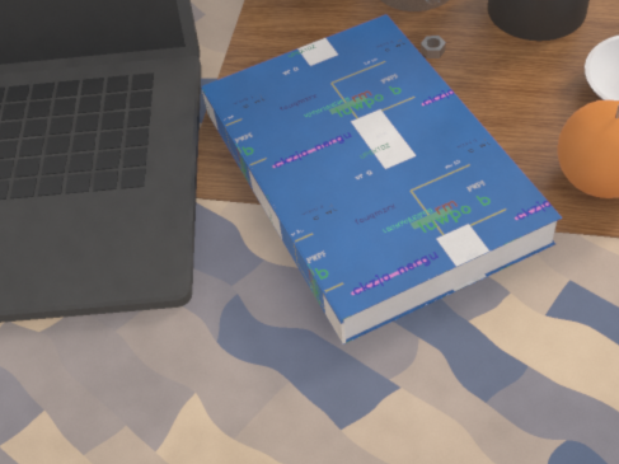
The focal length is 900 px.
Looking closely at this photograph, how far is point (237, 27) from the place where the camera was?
0.711m

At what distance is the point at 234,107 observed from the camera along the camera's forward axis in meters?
0.618

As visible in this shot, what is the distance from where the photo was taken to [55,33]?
663mm

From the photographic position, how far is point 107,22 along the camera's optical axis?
0.658 m

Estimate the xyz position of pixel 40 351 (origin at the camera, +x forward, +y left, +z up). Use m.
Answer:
(0.549, 0.165, -0.073)

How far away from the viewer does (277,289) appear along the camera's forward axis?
56.1 centimetres

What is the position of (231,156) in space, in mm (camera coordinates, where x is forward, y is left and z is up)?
(629, 55, 53)

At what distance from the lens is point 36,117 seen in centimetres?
65.4

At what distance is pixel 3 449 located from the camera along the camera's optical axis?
1.680 feet

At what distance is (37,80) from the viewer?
677 millimetres

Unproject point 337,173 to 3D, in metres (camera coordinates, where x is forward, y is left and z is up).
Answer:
(0.575, -0.018, 0.038)

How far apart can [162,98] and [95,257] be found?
143 millimetres

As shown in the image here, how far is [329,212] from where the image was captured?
0.556 metres
